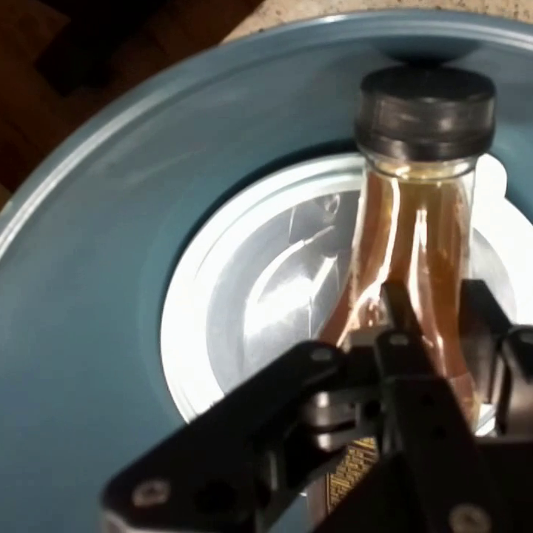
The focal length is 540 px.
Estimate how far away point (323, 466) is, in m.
0.12
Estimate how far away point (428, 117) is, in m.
0.15
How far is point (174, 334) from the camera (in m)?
0.24
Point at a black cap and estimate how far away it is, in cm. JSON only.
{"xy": [426, 106], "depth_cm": 15.0}
